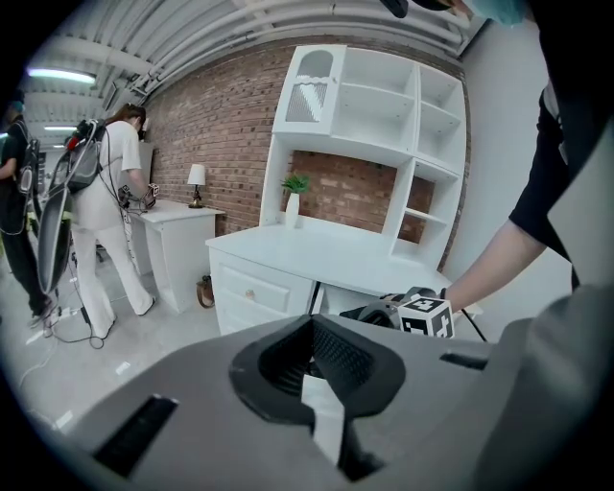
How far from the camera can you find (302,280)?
405 mm

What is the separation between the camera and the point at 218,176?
3.669ft

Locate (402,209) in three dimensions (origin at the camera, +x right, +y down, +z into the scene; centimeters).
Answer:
(44.2, -16.2, 61.2)

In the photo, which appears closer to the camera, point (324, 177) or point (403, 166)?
point (403, 166)

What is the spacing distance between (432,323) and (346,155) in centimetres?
93.9

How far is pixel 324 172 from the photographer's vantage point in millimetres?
930

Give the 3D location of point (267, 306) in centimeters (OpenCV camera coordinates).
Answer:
(-14.4, 21.6, 46.6)

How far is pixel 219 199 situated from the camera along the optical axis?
116.8 cm

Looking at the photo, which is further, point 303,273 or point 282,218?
point 282,218

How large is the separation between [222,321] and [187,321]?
0.622 meters

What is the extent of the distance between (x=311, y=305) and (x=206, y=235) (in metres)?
1.062

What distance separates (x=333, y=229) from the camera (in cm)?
93.8

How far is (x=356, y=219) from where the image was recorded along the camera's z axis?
3.158 feet

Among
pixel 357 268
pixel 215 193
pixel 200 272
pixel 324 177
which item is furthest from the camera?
pixel 215 193

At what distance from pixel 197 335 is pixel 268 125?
1.644m

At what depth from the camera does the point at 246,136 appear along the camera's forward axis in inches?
38.49

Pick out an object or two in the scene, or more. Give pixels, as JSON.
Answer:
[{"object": "person", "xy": [109, 193]}]

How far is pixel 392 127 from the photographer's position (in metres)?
0.694
